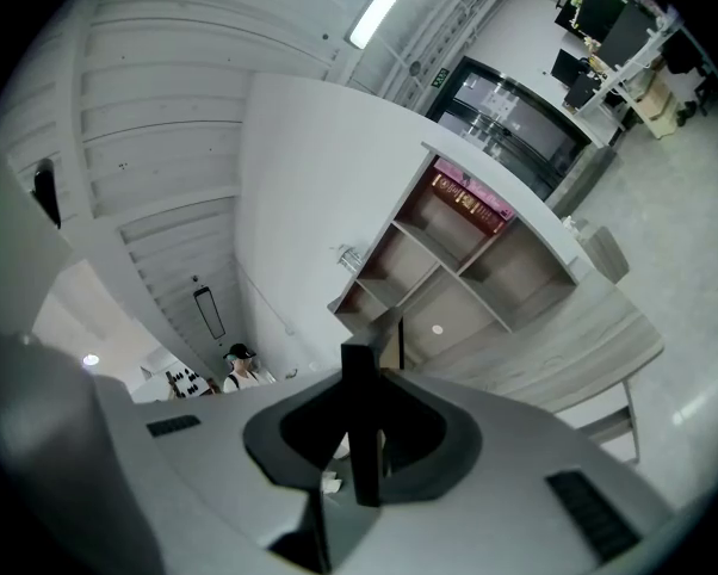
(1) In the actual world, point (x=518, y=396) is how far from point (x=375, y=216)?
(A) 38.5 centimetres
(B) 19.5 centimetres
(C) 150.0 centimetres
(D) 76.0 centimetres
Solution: (D) 76.0 centimetres
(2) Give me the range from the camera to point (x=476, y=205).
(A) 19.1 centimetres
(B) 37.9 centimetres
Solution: (B) 37.9 centimetres
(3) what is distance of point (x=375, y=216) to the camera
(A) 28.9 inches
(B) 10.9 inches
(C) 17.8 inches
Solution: (A) 28.9 inches
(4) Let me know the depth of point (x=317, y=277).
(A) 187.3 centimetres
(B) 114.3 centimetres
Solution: (B) 114.3 centimetres
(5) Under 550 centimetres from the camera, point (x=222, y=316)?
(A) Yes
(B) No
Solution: (A) Yes
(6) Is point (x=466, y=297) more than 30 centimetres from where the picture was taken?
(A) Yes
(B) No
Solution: (A) Yes
